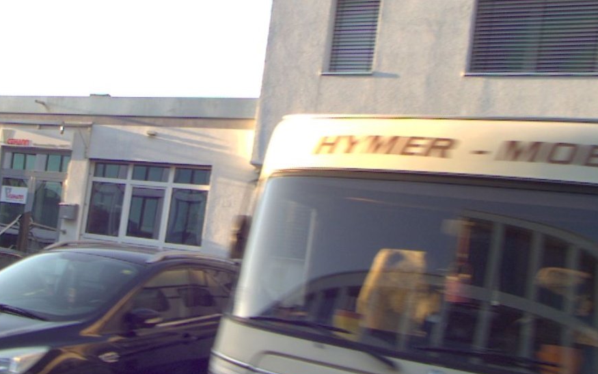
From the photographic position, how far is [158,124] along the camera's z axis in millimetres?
13992

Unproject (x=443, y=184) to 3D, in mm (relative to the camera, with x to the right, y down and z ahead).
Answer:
(594, -1, 3047)

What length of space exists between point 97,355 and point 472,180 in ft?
8.75

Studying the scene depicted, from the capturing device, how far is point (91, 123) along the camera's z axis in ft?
47.1

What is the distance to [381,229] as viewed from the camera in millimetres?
4714

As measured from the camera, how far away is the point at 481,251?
7.73 meters

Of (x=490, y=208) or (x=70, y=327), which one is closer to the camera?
(x=490, y=208)

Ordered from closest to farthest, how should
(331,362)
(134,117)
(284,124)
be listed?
(331,362)
(284,124)
(134,117)

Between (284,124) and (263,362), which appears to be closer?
(263,362)

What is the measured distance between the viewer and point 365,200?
346 cm

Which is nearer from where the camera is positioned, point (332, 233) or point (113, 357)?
point (113, 357)

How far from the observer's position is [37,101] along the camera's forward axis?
1468 centimetres

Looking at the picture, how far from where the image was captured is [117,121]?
1429cm

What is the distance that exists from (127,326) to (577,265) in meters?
2.93

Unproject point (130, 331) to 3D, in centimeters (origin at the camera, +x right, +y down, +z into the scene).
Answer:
(-123, 101, 476)

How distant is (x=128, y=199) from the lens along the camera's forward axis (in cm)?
1410

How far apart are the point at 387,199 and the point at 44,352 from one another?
7.35 feet

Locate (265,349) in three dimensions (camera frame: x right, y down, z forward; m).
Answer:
(-0.15, 0.70, 2.97)

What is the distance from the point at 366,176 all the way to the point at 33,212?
1294cm

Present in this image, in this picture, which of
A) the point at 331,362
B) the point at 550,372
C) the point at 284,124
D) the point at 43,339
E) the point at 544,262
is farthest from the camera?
the point at 544,262

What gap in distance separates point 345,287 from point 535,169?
2.60 meters

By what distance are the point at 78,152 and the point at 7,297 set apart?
32.8 feet

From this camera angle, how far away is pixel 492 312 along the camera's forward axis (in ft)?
22.4
